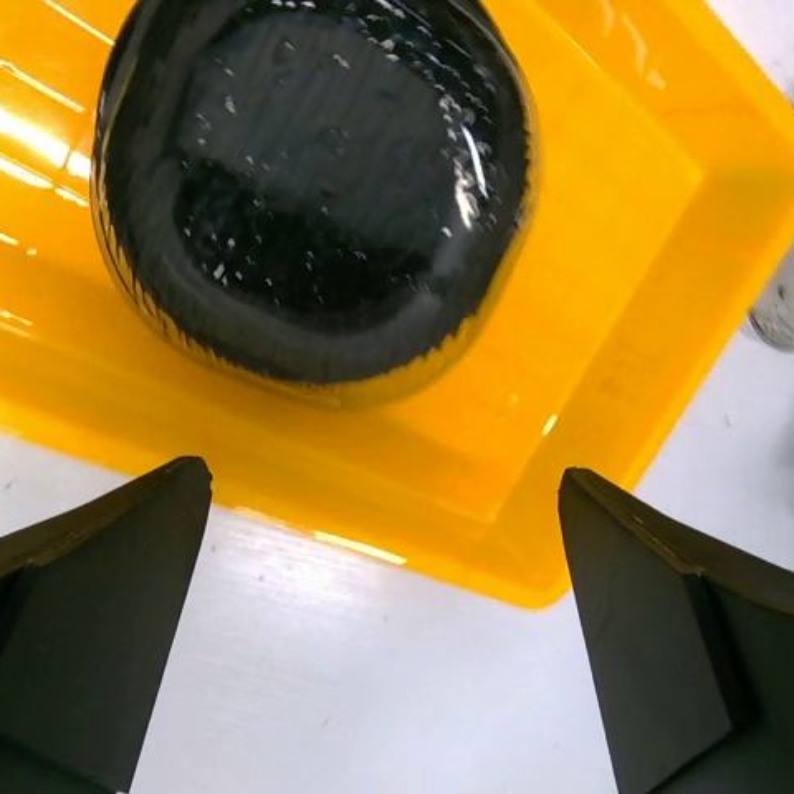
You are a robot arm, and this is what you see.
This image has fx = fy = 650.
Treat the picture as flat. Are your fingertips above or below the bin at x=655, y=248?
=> In the picture, the fingertips are below the bin at x=655, y=248.
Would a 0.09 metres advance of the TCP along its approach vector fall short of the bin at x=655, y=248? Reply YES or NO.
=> YES
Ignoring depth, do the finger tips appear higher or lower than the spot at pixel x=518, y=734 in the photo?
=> In the photo, the finger tips appear higher than the spot at pixel x=518, y=734.
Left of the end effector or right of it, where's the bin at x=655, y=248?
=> My answer: right.
